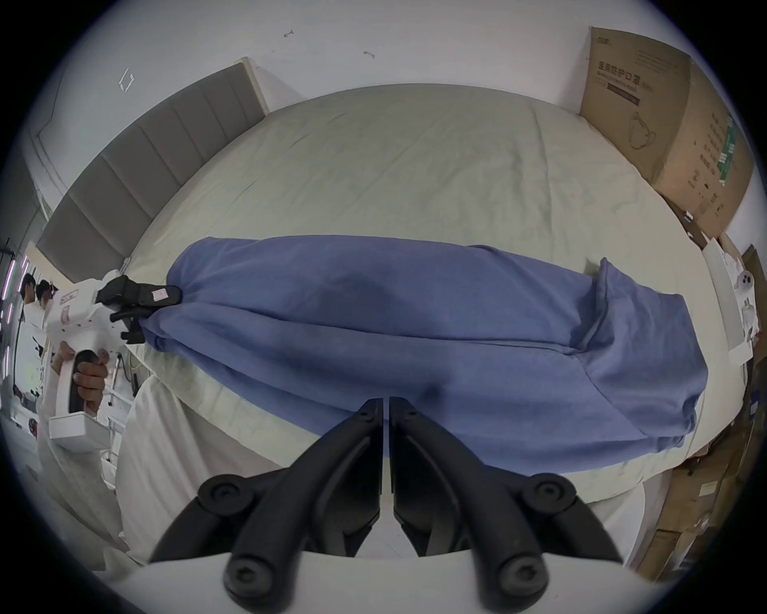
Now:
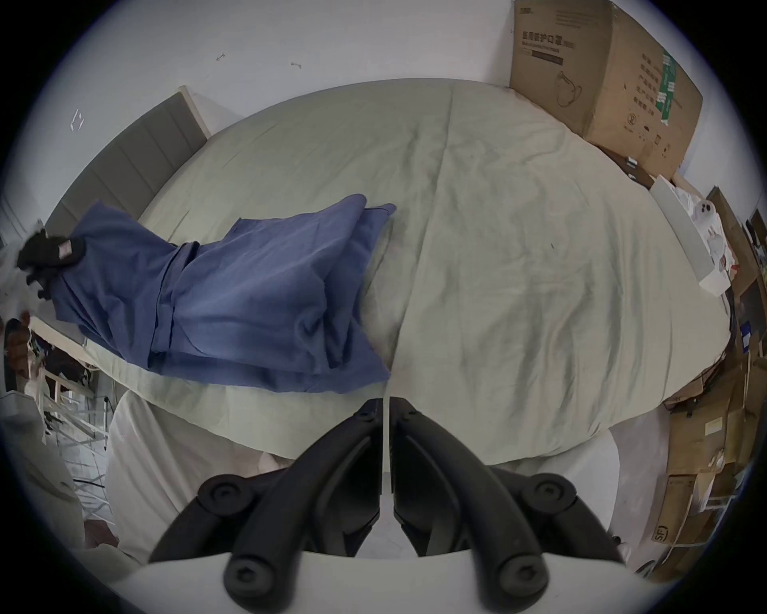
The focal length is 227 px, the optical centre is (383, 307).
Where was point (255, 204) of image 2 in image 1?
[343, 196]
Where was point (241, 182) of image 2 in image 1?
[319, 167]
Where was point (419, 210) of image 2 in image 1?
[539, 249]
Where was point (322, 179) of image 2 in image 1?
[427, 185]
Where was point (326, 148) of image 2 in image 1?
[421, 150]
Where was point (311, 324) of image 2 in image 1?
moved
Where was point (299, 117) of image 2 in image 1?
[376, 109]
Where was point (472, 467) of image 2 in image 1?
on the gripper
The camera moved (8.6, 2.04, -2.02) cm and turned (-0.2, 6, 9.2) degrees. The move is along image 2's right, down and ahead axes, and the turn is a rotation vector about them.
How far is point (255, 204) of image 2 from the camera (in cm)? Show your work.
Match in image 1: (343, 196)
Lens distortion: too large to triangulate
Estimated depth ≈ 27.3 cm
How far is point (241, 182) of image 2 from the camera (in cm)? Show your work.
Match in image 1: (319, 167)
Lens distortion: too large to triangulate
Estimated depth ≈ 31.7 cm
